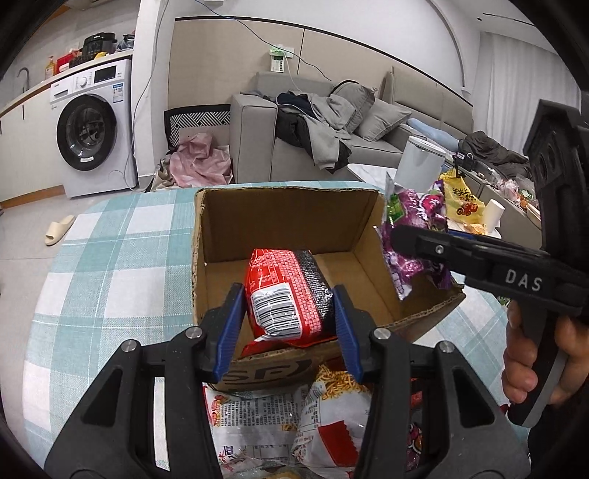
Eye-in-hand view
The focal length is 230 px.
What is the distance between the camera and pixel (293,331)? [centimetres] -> 9.0cm
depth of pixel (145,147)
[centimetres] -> 114.7cm
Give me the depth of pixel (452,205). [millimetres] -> 679mm
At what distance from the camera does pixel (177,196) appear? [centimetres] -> 39.0cm
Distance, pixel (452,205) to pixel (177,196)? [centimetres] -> 86.8cm
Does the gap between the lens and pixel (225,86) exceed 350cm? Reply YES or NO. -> NO
